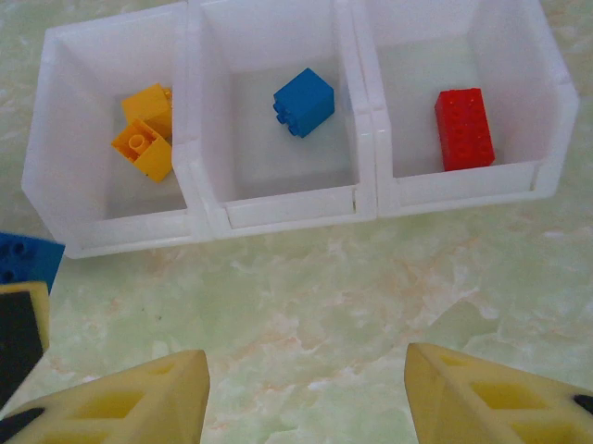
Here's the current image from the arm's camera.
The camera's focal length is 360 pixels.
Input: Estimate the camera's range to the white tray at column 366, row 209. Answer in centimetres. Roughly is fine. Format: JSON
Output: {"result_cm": 25}
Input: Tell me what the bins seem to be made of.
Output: They seem to be made of plastic.
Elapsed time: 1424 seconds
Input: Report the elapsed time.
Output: The elapsed time is 1424 seconds.
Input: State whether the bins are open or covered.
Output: Open at the top
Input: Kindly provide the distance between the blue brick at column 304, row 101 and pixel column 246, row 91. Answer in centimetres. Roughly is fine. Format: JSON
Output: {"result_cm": 8}
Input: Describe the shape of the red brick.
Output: The red brick is a rectangular block with round studs on top.
